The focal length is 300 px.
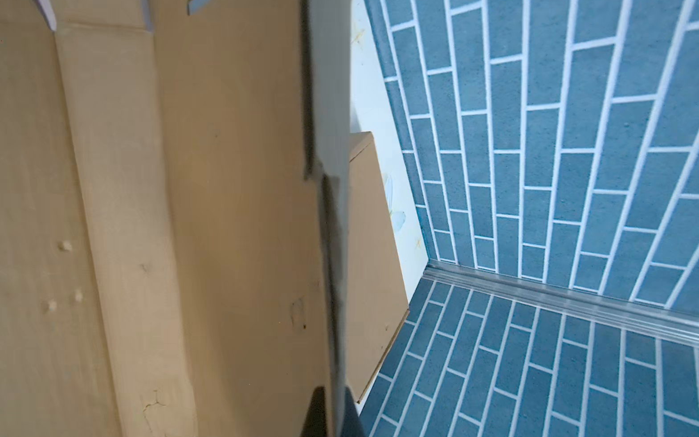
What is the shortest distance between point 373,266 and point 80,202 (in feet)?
0.96

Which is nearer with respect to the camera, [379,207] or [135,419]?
[135,419]

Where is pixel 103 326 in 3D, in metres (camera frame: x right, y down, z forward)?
(-0.167, 0.069, 0.190)

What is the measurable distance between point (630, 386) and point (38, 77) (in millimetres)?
767

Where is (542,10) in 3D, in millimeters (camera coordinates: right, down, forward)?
(206, -209, 350)

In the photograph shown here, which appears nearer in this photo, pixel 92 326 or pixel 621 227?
pixel 92 326

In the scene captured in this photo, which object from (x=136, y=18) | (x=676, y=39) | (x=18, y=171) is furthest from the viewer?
(x=676, y=39)

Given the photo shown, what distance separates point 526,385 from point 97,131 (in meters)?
0.67

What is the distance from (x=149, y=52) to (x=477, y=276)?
0.68 metres

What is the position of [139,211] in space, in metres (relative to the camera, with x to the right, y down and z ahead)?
(-0.141, -0.004, 0.192)

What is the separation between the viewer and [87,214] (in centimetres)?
18.0

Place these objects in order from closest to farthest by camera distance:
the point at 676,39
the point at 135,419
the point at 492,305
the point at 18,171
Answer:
the point at 18,171
the point at 135,419
the point at 676,39
the point at 492,305

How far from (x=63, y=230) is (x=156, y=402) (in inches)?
5.16

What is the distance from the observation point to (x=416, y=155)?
561 mm

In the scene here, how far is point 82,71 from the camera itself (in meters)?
0.17

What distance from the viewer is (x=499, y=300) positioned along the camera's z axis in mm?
658

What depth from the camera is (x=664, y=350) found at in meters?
0.52

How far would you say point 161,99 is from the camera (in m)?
0.18

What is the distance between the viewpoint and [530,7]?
352 mm

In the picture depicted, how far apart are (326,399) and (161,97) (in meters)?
0.19

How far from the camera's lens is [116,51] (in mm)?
176

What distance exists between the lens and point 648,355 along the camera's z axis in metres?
0.52

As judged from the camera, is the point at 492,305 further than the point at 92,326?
Yes
